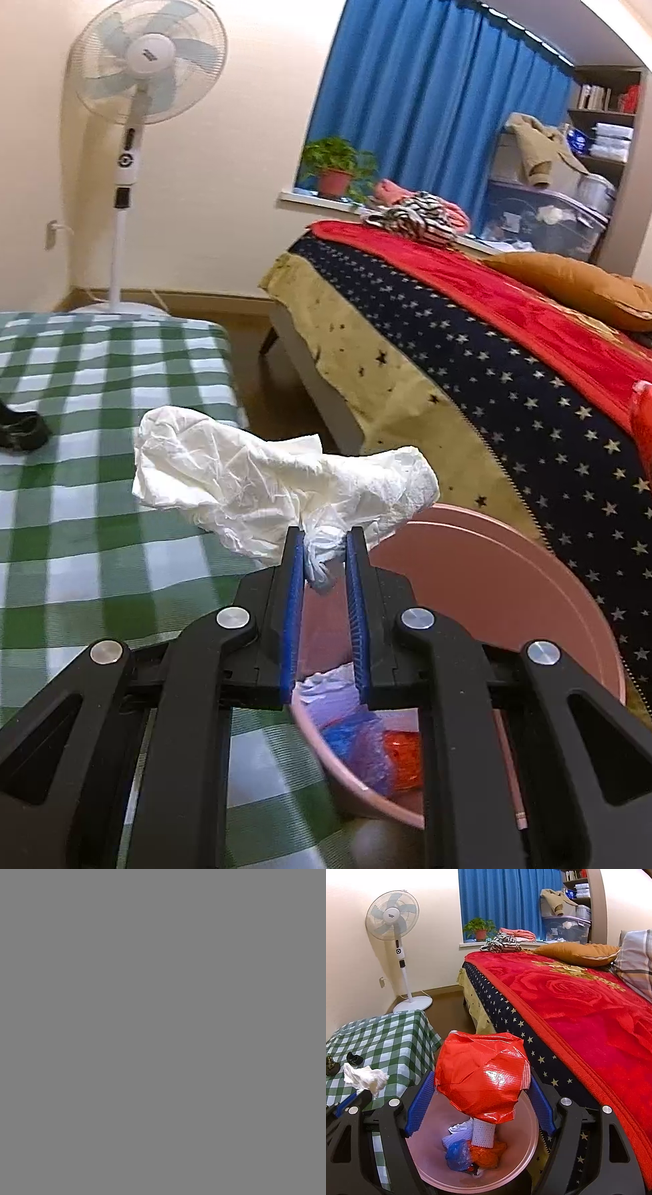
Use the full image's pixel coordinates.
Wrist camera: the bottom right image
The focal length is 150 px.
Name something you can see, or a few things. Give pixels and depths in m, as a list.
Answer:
- crumpled red plastic bag (480,1072): 0.101 m

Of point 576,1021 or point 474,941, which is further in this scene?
point 474,941

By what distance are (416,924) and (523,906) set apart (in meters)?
1.570

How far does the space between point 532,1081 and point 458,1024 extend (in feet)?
3.450

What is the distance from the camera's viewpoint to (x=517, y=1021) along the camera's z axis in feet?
0.894

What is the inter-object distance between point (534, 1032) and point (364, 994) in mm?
1100

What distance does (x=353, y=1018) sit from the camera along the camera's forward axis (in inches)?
25.12

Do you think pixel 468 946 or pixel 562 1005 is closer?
pixel 562 1005

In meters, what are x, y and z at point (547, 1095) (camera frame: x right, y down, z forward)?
(0.036, 0.038, 0.083)

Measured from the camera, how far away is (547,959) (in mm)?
670

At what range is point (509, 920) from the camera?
175.6cm

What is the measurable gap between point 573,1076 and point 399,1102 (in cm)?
16.8

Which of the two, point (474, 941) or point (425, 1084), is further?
point (474, 941)

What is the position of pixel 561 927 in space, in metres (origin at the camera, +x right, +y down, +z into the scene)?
(1.021, -1.425, 1.585)

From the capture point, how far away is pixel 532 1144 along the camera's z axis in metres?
0.188

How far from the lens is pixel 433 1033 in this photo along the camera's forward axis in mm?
582

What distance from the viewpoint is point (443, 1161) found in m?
0.290

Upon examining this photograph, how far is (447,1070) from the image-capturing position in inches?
4.24
